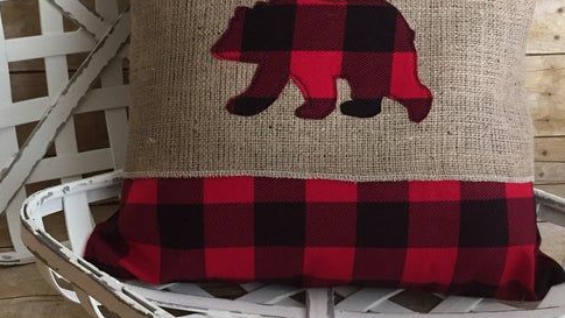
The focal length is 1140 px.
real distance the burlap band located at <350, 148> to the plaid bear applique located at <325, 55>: 3.7 inches
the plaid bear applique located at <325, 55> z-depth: 44.1 inches
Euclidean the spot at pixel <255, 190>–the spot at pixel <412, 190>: 6.0 inches
